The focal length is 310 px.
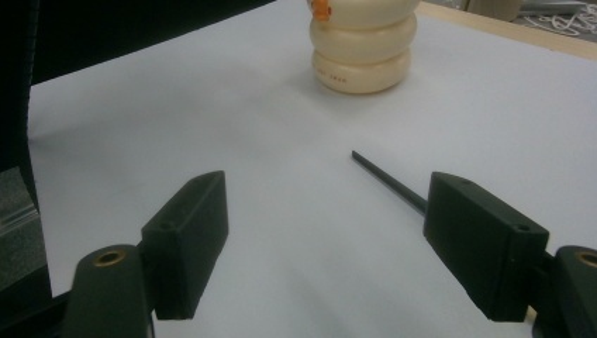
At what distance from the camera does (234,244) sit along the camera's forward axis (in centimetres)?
20.6

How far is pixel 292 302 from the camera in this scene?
176 mm

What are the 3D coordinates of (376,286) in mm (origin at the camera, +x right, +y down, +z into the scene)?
(46, 68, 177)

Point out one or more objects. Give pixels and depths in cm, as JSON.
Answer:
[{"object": "thin black stick", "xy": [387, 182], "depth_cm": 22.7}, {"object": "cup", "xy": [362, 48], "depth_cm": 26.8}]

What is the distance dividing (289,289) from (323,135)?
13.8 centimetres

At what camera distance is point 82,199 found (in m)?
0.25

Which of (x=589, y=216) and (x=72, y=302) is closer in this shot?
(x=72, y=302)

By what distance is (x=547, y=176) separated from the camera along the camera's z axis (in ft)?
0.72

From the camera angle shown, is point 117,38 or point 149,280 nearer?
point 149,280

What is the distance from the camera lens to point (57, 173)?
0.888 feet

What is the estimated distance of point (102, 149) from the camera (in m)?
0.29

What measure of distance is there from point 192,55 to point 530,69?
39.5 centimetres

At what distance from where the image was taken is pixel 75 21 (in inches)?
16.34

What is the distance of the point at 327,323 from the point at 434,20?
1.362ft

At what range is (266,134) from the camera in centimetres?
28.2

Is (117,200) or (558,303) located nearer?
(558,303)

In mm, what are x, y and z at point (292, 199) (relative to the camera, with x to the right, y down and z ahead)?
(-4, 22, 227)

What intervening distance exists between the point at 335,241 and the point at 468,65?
26.1 centimetres
